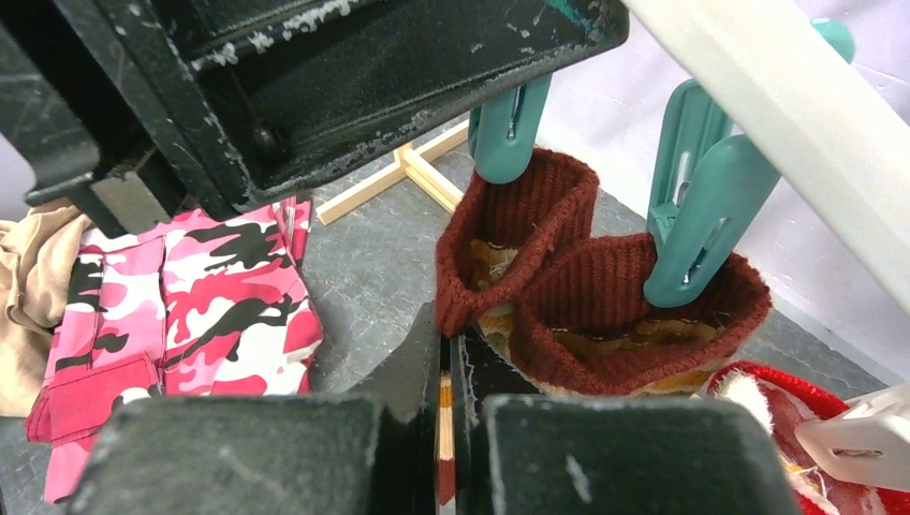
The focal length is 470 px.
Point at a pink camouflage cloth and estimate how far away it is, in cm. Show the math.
Position in the image: (191, 322)
Endpoints: (46, 371), (318, 320)
Apparent size = √((318 - 46)² + (371 - 320)²) = 277 px
Real size ≈ 28.1 cm
Distance from the camera = focal length · real size / apparent size = 470 · 28.1 / 277 = 47.7 cm
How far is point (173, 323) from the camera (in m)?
0.484
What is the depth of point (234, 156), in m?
0.072
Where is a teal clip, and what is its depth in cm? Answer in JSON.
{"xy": [715, 172], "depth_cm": 8.6}
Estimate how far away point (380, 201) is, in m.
0.613
